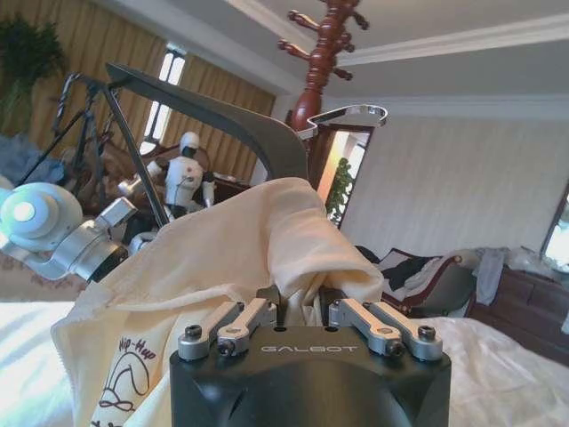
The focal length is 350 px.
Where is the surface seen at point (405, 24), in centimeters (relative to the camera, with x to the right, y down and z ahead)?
(110.1, -168.9, 304.3)

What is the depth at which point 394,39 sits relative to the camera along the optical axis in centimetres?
336.9

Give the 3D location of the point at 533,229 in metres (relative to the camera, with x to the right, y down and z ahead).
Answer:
(2.277, 0.125, 3.106)

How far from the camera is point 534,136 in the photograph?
3248mm

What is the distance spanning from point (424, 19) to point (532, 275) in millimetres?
2245

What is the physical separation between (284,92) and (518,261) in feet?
12.443

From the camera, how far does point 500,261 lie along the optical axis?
9.287 ft

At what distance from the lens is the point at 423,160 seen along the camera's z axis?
4122 millimetres

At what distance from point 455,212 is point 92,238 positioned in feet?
12.675

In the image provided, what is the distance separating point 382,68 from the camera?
377.6 centimetres

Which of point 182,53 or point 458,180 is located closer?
point 458,180

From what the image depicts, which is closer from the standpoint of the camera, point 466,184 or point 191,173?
point 191,173

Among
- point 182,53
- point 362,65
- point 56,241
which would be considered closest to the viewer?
point 56,241

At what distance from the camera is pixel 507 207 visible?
10.867ft

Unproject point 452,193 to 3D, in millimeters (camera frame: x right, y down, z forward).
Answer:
(1859, -245, 3766)

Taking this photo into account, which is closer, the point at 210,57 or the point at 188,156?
the point at 188,156

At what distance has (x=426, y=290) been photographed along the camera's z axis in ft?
9.889

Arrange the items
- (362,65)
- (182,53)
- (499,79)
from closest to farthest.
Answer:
(499,79), (362,65), (182,53)

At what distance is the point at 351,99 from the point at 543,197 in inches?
113.02

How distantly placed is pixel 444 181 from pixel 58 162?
157.14 inches

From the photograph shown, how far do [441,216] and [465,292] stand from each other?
92.9 cm

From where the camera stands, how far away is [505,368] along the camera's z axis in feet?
3.593

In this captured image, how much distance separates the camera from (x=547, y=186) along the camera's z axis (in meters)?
3.093
